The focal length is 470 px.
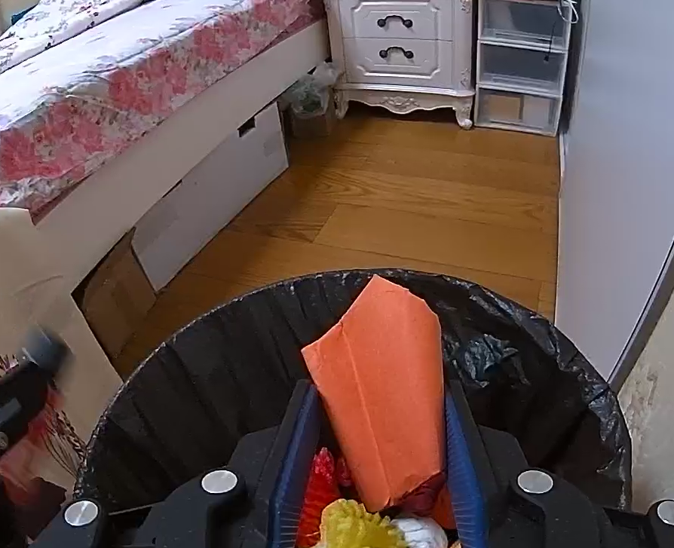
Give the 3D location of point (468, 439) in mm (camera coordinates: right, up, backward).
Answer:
(27, -35, -91)

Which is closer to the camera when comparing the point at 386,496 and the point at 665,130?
the point at 386,496

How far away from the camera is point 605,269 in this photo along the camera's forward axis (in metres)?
0.522

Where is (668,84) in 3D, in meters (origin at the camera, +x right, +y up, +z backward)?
(0.288, 0.172, -0.309)

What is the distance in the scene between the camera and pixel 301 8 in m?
1.364

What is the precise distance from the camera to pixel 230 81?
3.797 ft

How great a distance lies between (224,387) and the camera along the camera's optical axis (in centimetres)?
27.3

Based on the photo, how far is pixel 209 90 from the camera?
3.580 feet

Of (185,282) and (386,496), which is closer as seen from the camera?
(386,496)

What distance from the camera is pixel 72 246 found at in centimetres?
80.3

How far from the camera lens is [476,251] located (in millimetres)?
1133

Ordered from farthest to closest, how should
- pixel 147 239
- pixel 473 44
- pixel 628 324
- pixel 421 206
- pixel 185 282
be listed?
pixel 473 44 > pixel 421 206 > pixel 185 282 > pixel 147 239 > pixel 628 324

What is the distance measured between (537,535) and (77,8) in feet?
7.441

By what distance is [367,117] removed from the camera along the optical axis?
1736 millimetres

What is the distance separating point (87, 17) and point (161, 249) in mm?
1025

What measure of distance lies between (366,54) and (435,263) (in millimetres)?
891

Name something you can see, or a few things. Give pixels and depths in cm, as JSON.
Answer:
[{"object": "folded orange paper", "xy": [378, 389], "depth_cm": 11.3}, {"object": "black-lined trash bin", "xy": [227, 366], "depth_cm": 27.7}, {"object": "grey wardrobe door", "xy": [642, 94], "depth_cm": 40.4}]

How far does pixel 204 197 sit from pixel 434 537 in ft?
3.704
